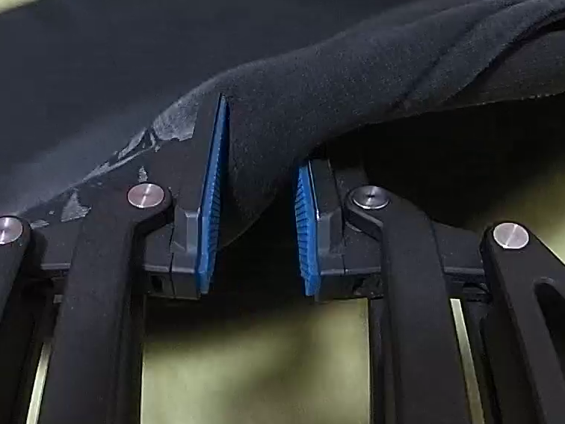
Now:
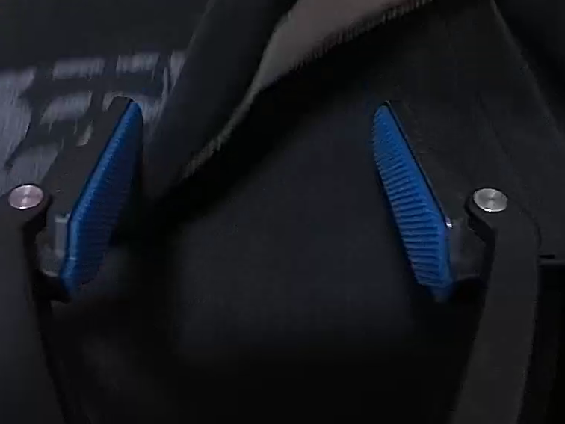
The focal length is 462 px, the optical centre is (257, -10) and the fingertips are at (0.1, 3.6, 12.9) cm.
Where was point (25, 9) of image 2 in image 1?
out of view
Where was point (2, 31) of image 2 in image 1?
[131, 0]
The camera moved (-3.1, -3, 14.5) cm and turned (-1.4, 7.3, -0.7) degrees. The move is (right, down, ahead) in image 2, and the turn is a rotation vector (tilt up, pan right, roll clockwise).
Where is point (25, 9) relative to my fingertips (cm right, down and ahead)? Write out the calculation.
Match in image 1: out of view, so can't triangulate
Depth by eye ≈ 19.6 cm
Right of the camera ≈ -10.8 cm
Down from the camera ≈ 0.9 cm
Offset = (right, down, depth) - fingertips = (-10.8, 0.9, 19.6) - (0.1, 3.6, 12.9) = (-10.9, -2.7, 6.7) cm
Would closing now pinch that exact spot? no
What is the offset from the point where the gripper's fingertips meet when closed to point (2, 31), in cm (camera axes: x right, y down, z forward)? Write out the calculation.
Match in image 1: (131, 0)
Lens distortion: too large to triangulate
Depth by eye ≈ 18.8 cm
Right of the camera ≈ -11.7 cm
Down from the camera ≈ 1.9 cm
Offset = (right, down, depth) - fingertips = (-11.7, 1.9, 18.8) - (0.1, 3.6, 12.9) = (-11.8, -1.7, 5.9) cm
Would closing now pinch that exact spot? no
